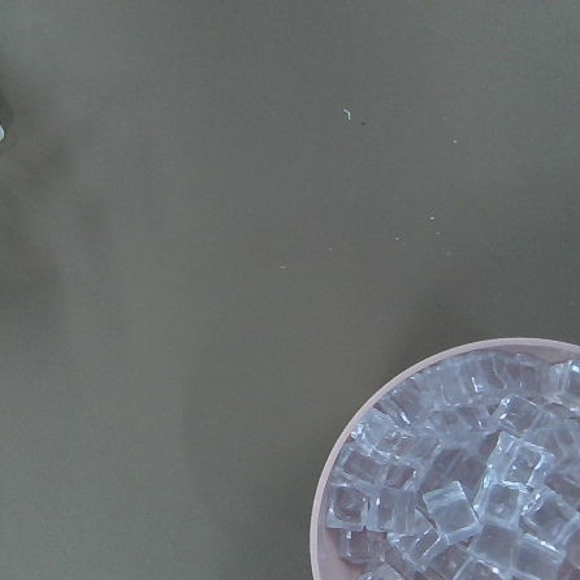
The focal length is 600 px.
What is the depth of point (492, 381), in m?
0.312
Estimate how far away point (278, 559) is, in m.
0.392
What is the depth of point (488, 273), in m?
0.381
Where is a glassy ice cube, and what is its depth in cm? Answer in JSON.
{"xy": [449, 510], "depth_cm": 32.6}
